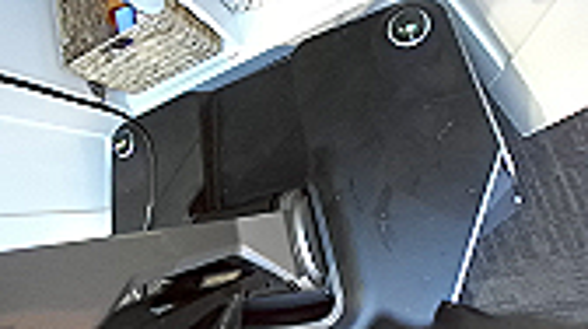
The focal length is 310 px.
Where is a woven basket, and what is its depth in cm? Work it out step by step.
Pixel: (131, 61)
Edge pixels: (61, 47), (218, 47)
Size in the image = 218 - 61 = 157 px
True size: about 38.0 cm
Depth = focal length * true size / size in the image = 310 * 38.0 / 157 = 75.0 cm
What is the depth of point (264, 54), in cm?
75.5
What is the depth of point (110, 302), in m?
0.16
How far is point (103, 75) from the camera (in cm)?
72.8
